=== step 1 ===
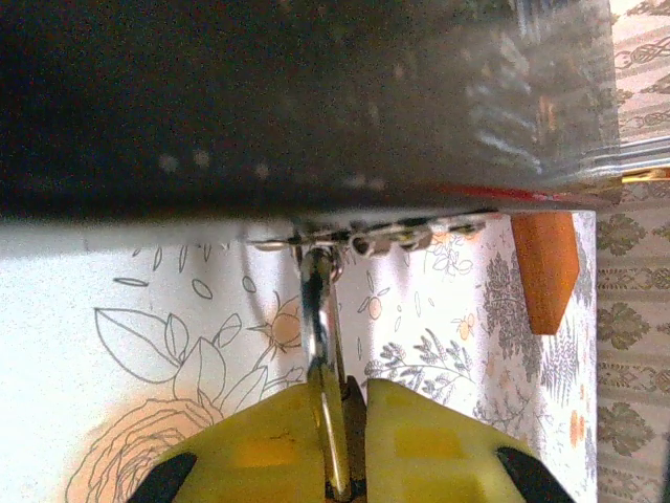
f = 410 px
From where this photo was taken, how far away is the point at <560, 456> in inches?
15.3
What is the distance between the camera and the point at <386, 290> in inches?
7.0
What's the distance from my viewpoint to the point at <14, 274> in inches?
3.1
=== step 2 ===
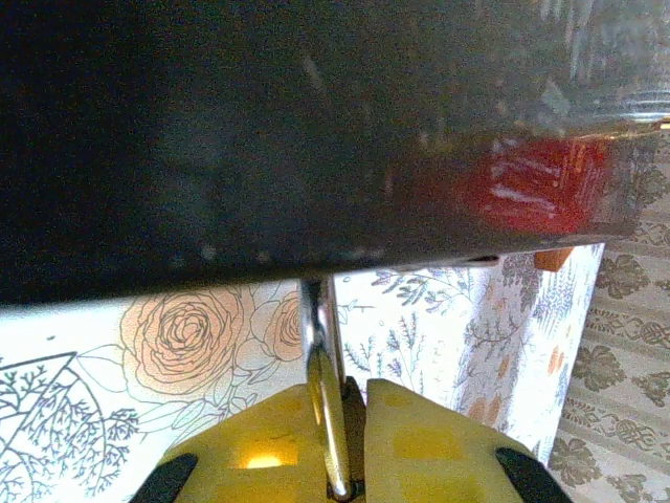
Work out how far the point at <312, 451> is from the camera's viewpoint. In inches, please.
2.5
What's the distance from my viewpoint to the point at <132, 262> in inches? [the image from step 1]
3.8
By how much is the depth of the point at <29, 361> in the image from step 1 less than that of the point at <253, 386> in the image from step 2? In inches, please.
2.2
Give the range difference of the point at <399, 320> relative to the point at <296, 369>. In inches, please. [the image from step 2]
1.9
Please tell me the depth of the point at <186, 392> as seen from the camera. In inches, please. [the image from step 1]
4.2
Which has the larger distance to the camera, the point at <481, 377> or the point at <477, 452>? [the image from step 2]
point at <481, 377>
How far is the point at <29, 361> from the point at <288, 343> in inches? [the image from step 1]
2.7
